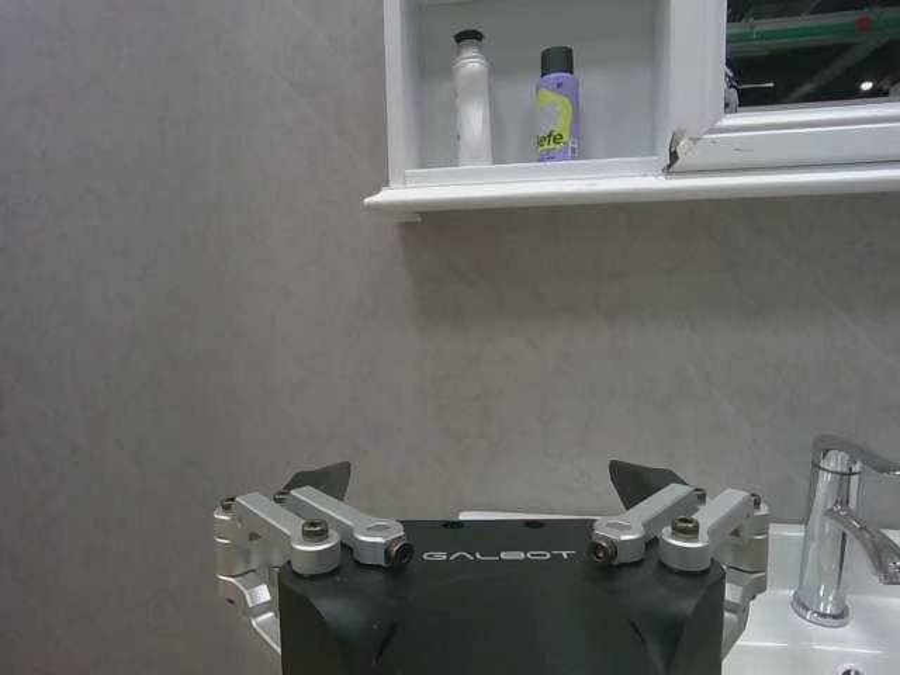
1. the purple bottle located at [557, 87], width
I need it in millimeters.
About 41 mm.
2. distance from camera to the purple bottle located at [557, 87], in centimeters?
About 53.3 cm.
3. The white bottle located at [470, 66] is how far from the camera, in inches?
About 21.7 in.
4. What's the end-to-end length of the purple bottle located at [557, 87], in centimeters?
About 11.0 cm.
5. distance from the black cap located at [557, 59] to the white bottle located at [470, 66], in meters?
About 0.086 m.
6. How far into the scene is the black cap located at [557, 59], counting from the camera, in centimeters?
About 53.5 cm.
